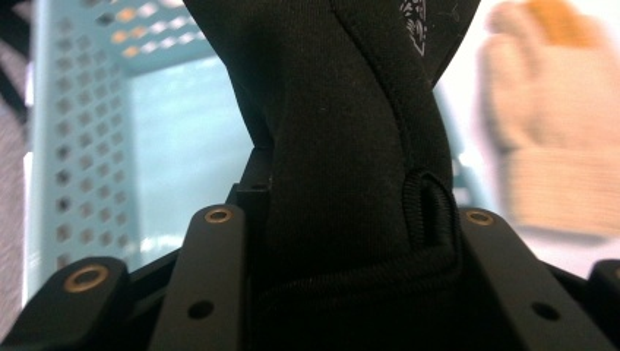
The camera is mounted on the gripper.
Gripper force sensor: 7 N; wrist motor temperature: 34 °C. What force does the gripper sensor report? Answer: It reports 7 N.
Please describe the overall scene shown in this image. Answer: A black gripper holds a piece of dark fabric with stitched seams in the centre of the view. Behind it are a light blue basket with perforated sides and, on a pale surface to the right, a blurred cream-coloured glove.
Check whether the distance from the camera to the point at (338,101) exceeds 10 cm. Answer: no
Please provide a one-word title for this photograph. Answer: Grasping
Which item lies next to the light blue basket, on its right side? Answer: A cream-coloured glove lies to the right of the basket.
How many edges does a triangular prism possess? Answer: A triangular prism possesses nine edges.
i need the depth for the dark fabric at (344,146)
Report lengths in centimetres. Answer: 6.9 cm
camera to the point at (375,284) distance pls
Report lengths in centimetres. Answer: 6.5 cm
